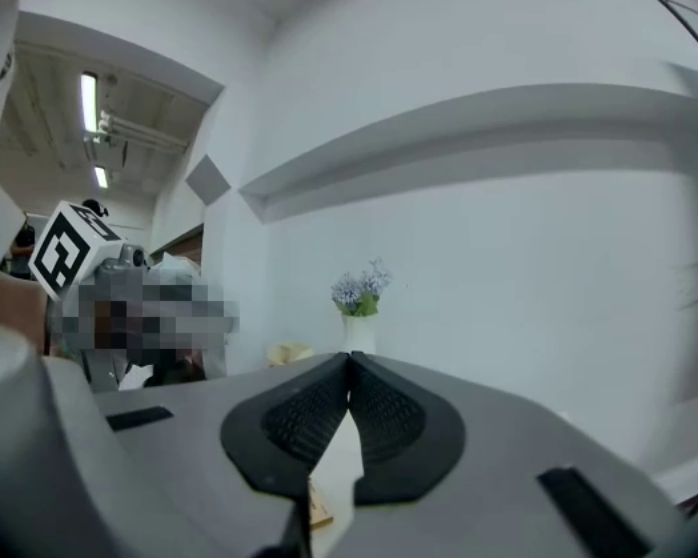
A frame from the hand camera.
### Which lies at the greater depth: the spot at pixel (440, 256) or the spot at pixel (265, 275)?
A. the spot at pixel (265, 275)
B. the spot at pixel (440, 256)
A.

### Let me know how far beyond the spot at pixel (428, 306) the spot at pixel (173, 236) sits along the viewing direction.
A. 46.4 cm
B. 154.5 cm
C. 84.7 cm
B.

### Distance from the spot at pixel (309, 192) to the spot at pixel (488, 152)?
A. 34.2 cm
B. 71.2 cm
B.

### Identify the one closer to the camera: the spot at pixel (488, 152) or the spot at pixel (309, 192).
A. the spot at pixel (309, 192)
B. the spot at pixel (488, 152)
B.

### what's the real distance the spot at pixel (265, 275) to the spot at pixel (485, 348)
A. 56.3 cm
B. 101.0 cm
B.

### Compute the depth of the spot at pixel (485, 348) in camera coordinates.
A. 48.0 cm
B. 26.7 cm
A.

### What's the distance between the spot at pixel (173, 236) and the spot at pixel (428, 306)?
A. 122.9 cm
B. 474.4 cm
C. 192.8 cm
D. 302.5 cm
D.

